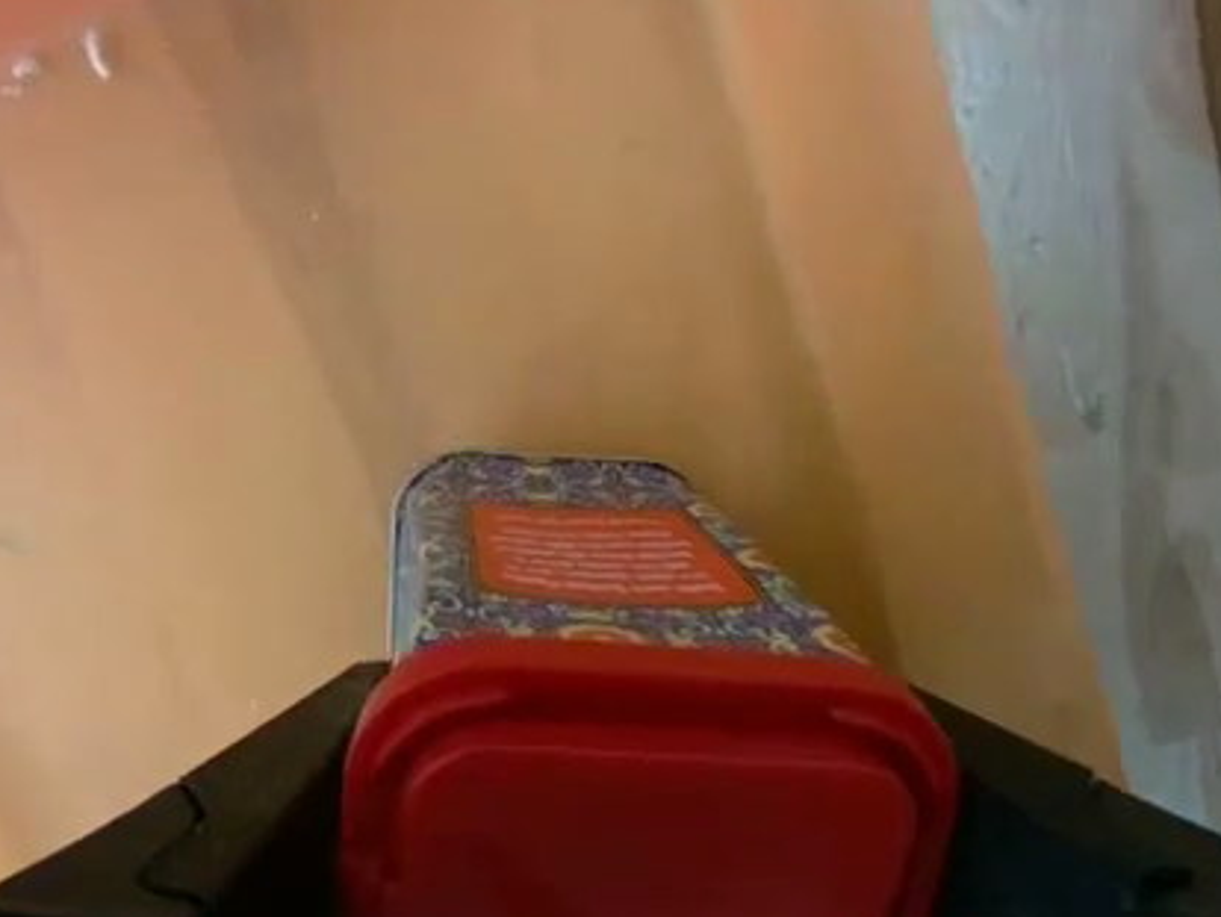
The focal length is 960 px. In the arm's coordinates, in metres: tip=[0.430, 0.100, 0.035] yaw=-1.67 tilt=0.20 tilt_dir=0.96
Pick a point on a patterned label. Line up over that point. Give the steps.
Patterned label: pixel (603, 555)
Going straight down, the gripper lands at: (603, 696)
Offset right in the image ~ 0.000 m
Offset up in the image ~ 0.018 m
Image right, in the arm's axes = (cos(yaw), sin(yaw)) = (cos(-1.67), sin(-1.67)) = (-0.099, -0.995)
Image up, in the arm's axes = (-sin(yaw), cos(yaw)) = (0.995, -0.099)
Move = offset right * image right + offset up * image up = 0.000 * (-0.099, -0.995) + 0.018 * (0.995, -0.099) = (0.018, -0.002) m
Target = tip + move = (0.430, 0.100) + (0.018, -0.002) = (0.448, 0.098) m
Length of the move = sqrt(0.018**2 + (-0.002)**2) = 0.018 m
Lined up to begin with (within 0.02 m)? 0.018 < 0.02, so yes
